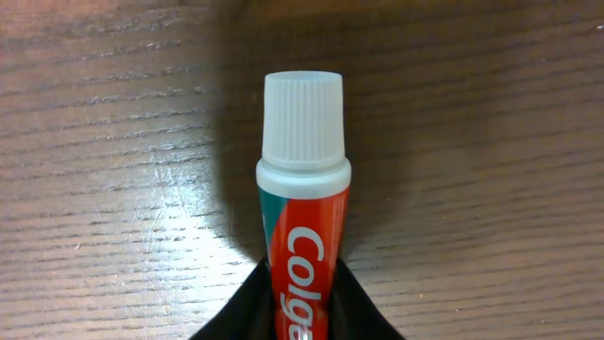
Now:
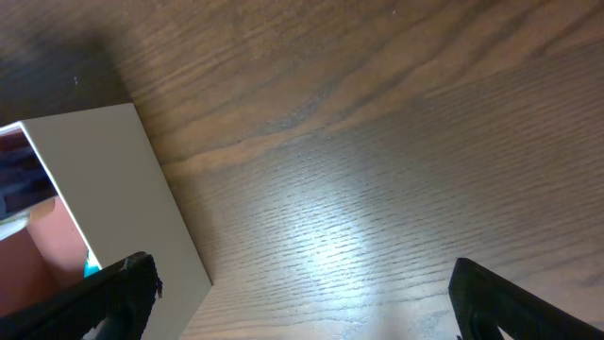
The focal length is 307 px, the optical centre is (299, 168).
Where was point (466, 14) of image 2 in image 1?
out of view
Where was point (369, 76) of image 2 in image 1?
out of view
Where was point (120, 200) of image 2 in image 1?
out of view
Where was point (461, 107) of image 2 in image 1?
out of view
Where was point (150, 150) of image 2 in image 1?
out of view
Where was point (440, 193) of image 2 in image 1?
[504, 253]
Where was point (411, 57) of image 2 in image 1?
out of view
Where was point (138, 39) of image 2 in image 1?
out of view
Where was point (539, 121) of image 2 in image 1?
out of view
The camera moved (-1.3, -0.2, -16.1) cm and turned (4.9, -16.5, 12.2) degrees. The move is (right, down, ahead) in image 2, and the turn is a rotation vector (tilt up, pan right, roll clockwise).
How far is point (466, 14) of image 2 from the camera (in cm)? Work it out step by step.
In image 1: out of view, so can't triangulate
Depth ≈ 19.4 cm
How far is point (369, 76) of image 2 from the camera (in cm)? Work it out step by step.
In image 1: out of view, so can't triangulate
Depth ≈ 21.6 cm
